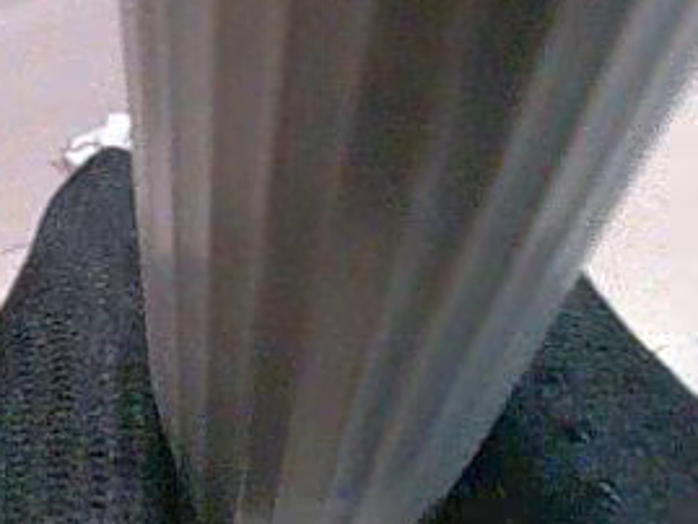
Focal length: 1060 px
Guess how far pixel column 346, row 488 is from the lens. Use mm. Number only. 66
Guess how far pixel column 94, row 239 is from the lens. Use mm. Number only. 73
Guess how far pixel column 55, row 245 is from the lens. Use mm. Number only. 73
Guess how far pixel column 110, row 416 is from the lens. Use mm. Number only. 63
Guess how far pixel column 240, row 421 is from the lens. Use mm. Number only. 63
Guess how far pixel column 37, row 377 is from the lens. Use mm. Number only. 64
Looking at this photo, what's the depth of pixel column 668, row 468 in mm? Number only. 66
